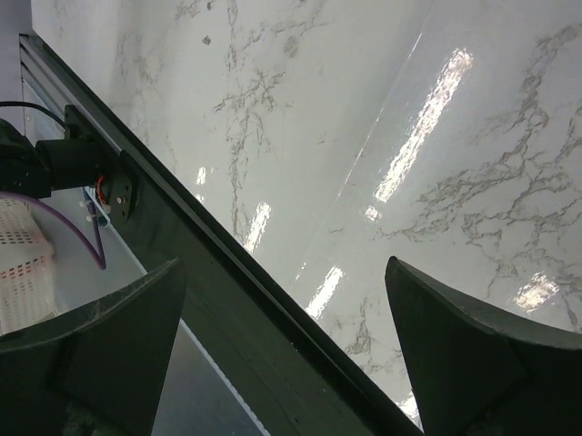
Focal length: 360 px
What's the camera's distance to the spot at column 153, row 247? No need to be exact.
43 cm
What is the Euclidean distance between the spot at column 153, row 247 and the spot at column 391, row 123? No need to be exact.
33 cm
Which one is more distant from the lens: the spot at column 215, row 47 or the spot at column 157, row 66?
The spot at column 157, row 66
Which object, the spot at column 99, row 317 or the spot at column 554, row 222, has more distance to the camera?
The spot at column 554, row 222
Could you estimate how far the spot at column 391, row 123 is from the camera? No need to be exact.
21 cm
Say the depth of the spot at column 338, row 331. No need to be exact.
27 cm
